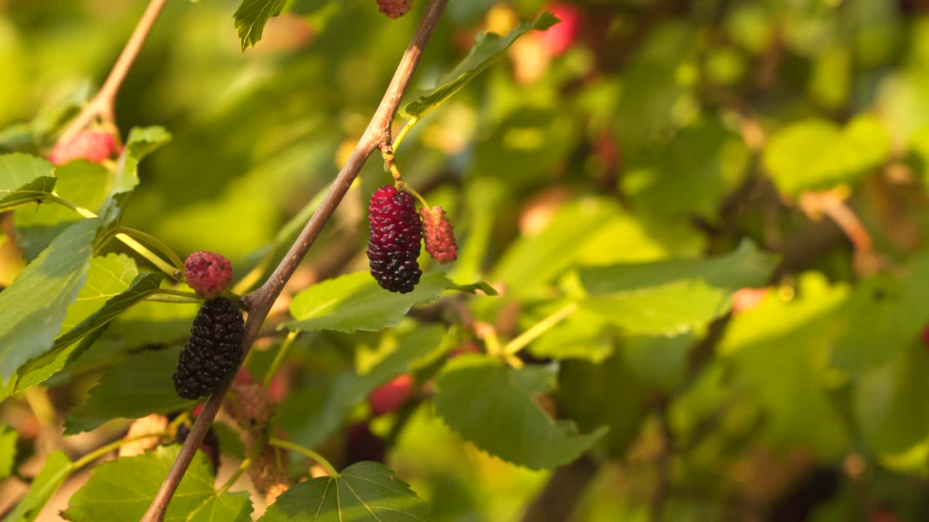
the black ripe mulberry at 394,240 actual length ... 2cm
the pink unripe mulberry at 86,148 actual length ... 2cm
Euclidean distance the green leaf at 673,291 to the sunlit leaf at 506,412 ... 6cm
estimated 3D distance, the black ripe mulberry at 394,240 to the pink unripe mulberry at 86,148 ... 11cm
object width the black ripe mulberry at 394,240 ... 1cm
